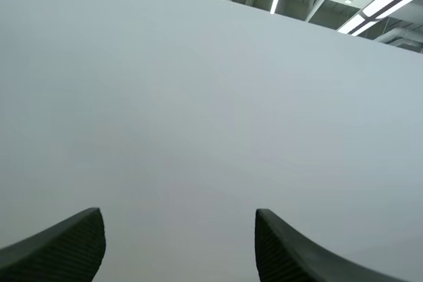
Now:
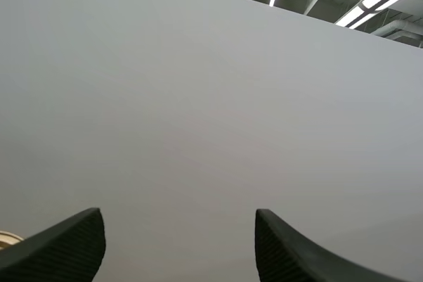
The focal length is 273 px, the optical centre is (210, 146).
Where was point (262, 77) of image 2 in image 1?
[266, 87]
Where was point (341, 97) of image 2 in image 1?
[349, 107]
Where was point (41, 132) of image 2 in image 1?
[36, 144]
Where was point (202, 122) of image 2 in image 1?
[203, 133]
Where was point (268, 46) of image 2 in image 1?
[272, 55]
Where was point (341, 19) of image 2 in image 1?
[343, 26]
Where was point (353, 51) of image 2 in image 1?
[361, 60]
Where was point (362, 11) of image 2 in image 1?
[363, 19]
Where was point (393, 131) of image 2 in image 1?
[405, 143]
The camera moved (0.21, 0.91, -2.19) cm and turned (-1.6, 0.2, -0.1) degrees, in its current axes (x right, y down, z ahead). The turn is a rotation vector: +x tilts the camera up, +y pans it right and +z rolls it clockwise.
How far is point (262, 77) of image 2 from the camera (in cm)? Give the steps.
Match in image 1: (266, 87)
Lens distortion: small
Without the rotation = (266, 87) rotated by (1.6, -0.2, 0.1) degrees = (265, 79)
Parallax in x = 265 − 262 = 3 px, too small to triangulate
Depth ≈ 45.4 cm
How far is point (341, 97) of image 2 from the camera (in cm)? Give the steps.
Match in image 1: (349, 107)
Lens distortion: small
Without the rotation = (349, 107) rotated by (1.6, -0.2, 0.1) degrees = (348, 100)
Parallax in x = 348 − 341 = 7 px, too small to triangulate
Depth ≈ 44.4 cm
